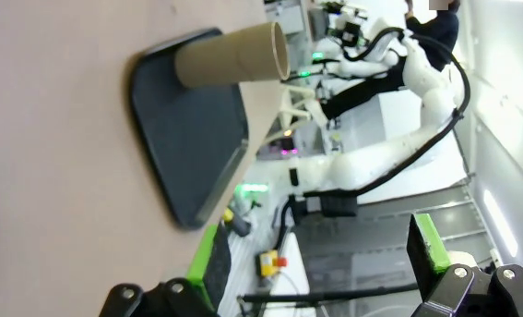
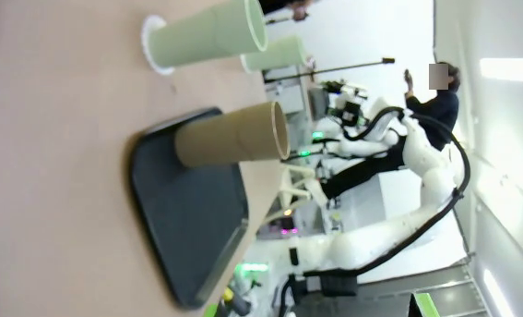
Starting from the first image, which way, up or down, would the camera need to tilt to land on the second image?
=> up
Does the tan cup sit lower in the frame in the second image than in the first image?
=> yes
